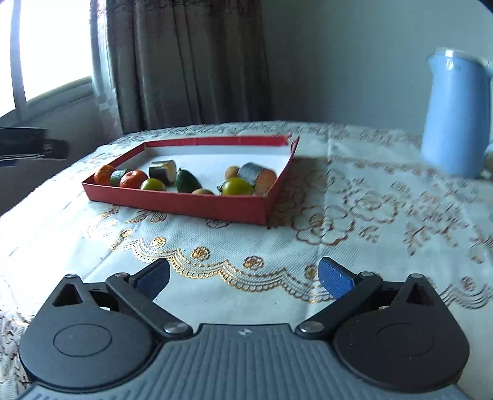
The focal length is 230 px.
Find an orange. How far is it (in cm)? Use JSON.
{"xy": [101, 177], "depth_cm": 32.7}
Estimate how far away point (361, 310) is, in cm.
6.8
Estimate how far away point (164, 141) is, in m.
0.443
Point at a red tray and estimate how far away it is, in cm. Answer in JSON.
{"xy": [214, 154], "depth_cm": 41.3}
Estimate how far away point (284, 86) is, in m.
1.145
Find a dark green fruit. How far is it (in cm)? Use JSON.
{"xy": [187, 182], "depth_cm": 27.1}
